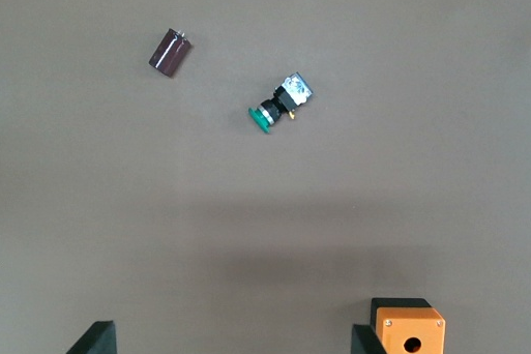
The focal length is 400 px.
<question>Can you estimate how wide the maroon cylinder at (174, 46) actually is? Give it in cm. No need to be exact.</question>
<answer>Close to 3 centimeters.</answer>
<question>Tell me the actual length of the maroon cylinder at (174, 46). Give it in cm. No need to be exact.</question>
<answer>It comes to about 5 centimeters.</answer>
<question>How far is the maroon cylinder at (174, 46) from where the picture was taken? Give it in cm. No need to be exact.</question>
<answer>49 centimeters, roughly.</answer>
